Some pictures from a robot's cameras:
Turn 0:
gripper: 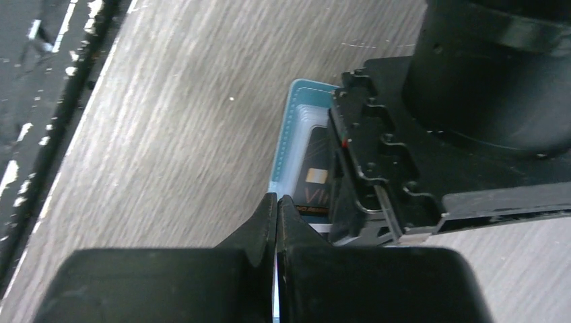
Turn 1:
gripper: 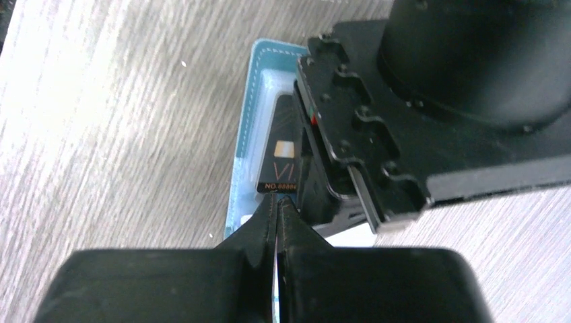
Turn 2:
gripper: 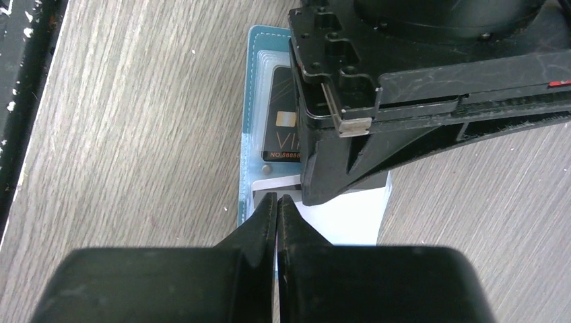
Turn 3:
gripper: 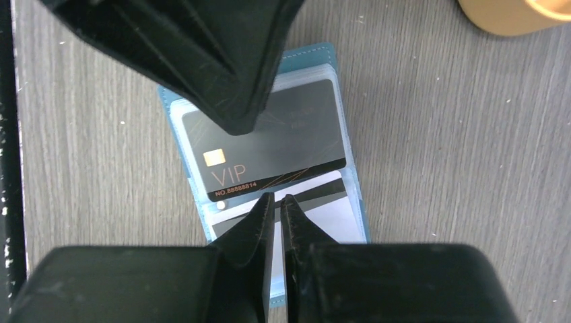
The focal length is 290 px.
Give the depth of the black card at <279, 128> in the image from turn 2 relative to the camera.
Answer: The camera is separated from the black card at <279, 128> in the image from turn 2 by 0.161 m.
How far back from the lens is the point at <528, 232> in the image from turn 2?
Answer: The distance from the camera to the point at <528, 232> in the image from turn 2 is 0.266 m.
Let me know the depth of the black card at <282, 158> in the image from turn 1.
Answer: The distance from the camera to the black card at <282, 158> in the image from turn 1 is 0.144 m.
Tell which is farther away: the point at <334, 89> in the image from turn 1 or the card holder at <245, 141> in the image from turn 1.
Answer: From the camera's viewpoint, the farther of the point at <334, 89> in the image from turn 1 and the card holder at <245, 141> in the image from turn 1 is the card holder at <245, 141> in the image from turn 1.
